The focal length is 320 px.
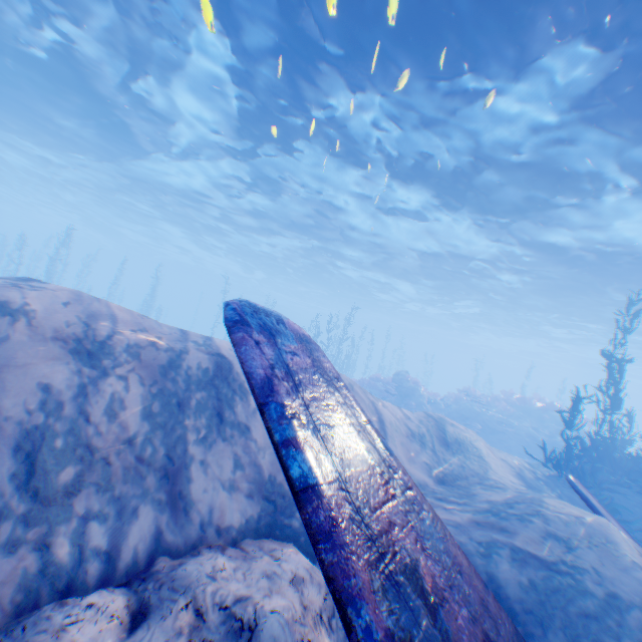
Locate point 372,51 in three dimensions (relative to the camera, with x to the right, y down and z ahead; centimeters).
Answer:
(157, -819, 977)

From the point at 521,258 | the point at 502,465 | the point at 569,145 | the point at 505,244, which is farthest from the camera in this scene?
the point at 521,258

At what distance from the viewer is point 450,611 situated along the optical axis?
279cm

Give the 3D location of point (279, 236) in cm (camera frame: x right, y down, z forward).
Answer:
(-393, -799, 3027)

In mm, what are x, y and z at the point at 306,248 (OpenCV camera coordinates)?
(-1435, -7176, 31672)

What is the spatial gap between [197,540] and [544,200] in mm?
17595

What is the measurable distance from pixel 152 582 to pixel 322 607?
1.72 meters

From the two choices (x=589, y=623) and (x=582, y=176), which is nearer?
(x=589, y=623)

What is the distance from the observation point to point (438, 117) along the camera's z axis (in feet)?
37.9

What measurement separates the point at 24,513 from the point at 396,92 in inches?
537

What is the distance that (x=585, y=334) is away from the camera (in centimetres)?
3462

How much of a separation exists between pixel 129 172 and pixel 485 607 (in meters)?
30.6

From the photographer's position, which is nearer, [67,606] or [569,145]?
[67,606]

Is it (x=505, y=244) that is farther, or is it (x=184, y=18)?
(x=505, y=244)

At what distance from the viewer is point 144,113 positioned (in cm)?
1641

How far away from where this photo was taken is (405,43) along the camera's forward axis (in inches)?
364

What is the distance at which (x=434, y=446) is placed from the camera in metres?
8.48

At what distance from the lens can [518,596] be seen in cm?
404

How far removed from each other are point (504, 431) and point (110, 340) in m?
23.3

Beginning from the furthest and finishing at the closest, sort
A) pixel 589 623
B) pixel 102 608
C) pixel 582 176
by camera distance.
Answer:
pixel 582 176, pixel 589 623, pixel 102 608

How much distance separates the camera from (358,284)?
40.8 metres

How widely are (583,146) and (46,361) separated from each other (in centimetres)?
1573

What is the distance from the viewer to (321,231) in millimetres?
25922
